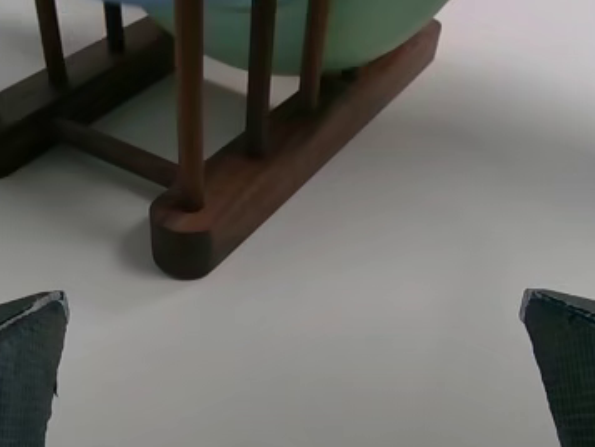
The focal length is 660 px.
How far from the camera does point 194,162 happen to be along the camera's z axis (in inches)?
7.68

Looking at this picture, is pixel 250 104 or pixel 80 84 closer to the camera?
pixel 250 104

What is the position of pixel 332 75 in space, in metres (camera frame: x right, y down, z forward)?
(0.014, -0.061, 0.283)

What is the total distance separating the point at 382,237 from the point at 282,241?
1.39 inches

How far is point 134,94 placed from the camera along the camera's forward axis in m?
0.30

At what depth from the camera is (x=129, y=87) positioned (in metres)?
0.29

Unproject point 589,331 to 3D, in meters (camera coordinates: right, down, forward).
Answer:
(0.037, 0.014, 0.087)

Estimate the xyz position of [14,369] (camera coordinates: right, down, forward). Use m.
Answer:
(-0.034, 0.018, 0.076)

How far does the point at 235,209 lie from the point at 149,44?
0.414ft

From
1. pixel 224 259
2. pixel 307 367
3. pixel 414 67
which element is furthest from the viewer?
pixel 414 67

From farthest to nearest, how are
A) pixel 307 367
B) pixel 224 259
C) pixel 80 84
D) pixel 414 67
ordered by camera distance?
pixel 414 67, pixel 80 84, pixel 224 259, pixel 307 367

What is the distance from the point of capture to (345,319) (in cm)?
20.1

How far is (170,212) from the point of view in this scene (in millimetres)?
204

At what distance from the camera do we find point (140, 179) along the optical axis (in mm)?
248

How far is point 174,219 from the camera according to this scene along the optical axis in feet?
0.66

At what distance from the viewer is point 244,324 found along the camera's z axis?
0.20 metres

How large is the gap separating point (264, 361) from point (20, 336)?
11.1 centimetres

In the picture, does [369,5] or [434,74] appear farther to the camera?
[434,74]

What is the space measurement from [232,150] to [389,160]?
0.234ft

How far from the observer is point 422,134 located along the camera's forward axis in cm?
29.2

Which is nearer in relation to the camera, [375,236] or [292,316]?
[292,316]

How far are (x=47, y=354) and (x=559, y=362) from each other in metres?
0.07
